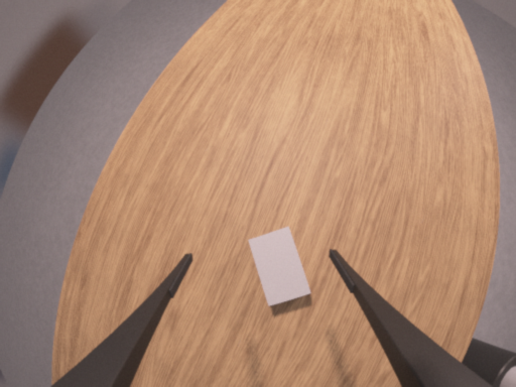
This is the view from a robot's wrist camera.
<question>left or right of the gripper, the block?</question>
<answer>Right</answer>
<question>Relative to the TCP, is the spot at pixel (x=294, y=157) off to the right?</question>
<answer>Yes</answer>
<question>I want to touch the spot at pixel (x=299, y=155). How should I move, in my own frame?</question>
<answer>Right 5.3 cm / up 4.8 cm / forward 17.9 cm</answer>
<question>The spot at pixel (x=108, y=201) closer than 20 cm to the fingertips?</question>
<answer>No</answer>
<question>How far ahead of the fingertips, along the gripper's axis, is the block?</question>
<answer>8.9 cm</answer>
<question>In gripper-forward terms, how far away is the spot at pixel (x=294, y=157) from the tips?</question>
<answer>17.9 cm</answer>
